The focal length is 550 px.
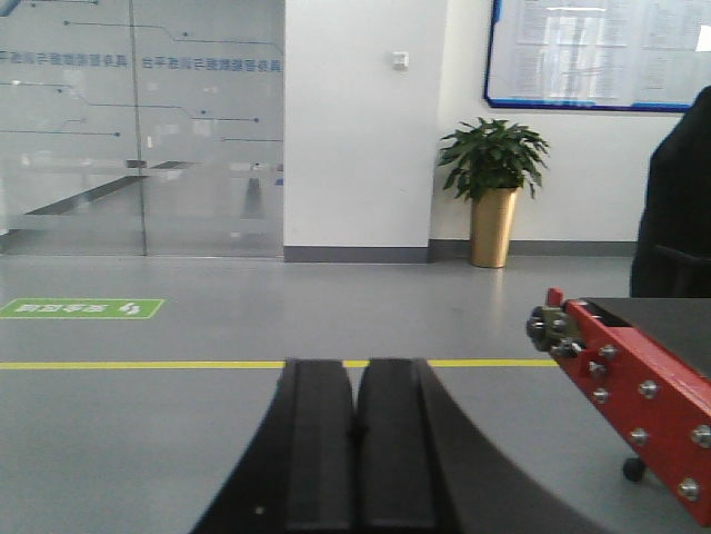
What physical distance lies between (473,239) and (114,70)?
2354 millimetres

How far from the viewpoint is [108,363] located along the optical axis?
6.832ft

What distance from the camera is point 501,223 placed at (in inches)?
132.79

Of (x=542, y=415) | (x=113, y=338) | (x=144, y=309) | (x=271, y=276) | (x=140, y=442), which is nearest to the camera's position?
(x=140, y=442)

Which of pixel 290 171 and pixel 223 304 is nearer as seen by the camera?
pixel 223 304

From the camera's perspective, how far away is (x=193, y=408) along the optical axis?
1795mm

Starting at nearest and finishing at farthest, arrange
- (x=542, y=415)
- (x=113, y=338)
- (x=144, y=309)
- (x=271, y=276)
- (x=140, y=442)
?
1. (x=140, y=442)
2. (x=542, y=415)
3. (x=113, y=338)
4. (x=144, y=309)
5. (x=271, y=276)

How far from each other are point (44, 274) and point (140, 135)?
948 millimetres

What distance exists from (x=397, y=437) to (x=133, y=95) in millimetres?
3491

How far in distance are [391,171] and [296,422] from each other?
328.6 cm

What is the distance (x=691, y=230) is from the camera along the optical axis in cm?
161.0

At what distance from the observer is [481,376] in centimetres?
205.9

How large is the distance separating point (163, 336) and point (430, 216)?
6.126 ft

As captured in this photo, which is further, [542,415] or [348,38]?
[348,38]

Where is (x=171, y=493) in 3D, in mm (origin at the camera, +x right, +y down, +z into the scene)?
(-471, 621, 1410)

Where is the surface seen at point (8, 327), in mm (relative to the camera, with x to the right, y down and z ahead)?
(-1490, 333, 2368)

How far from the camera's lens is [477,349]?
227.9 cm

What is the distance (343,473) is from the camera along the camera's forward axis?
0.292 feet

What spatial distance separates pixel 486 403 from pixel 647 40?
276.0 centimetres

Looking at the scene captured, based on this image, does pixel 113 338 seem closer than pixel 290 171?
Yes

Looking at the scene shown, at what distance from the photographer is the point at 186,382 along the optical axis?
1.960m

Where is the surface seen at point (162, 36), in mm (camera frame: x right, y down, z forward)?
(-1099, -1215, 3138)

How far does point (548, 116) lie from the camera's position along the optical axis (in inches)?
138.50
